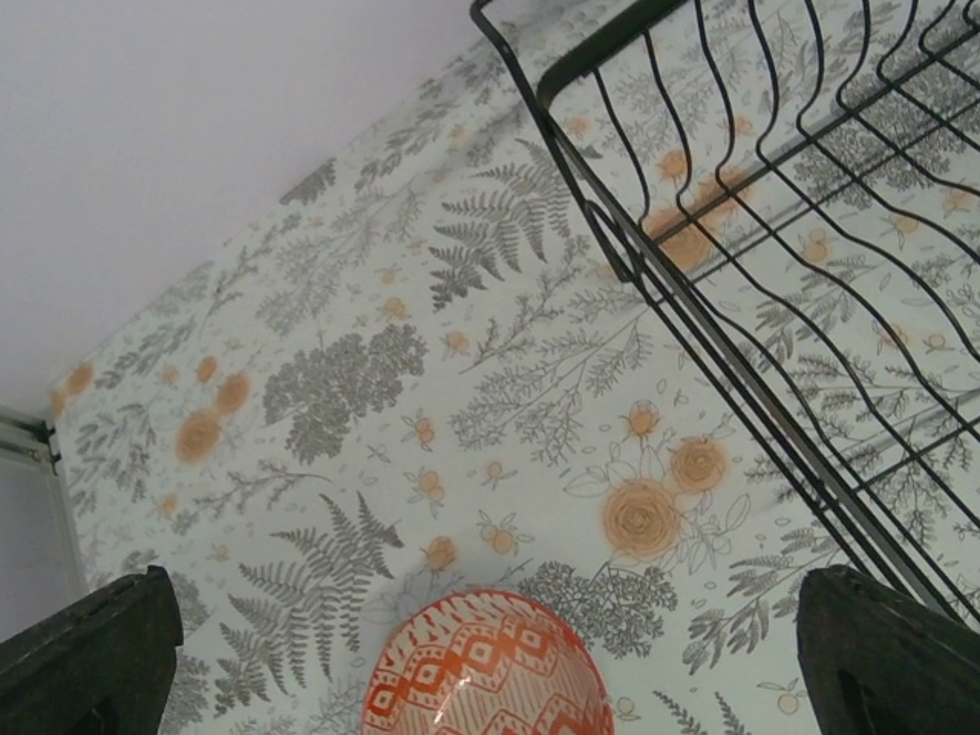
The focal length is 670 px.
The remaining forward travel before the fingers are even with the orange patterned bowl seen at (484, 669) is 17.0 centimeters.
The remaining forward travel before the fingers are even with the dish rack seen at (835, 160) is 32.8 centimeters.
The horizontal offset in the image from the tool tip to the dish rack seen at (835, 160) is 20.5 centimeters to the right.
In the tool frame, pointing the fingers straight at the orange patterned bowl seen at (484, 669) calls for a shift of 0.3 centimeters to the right and 21.3 centimeters down.
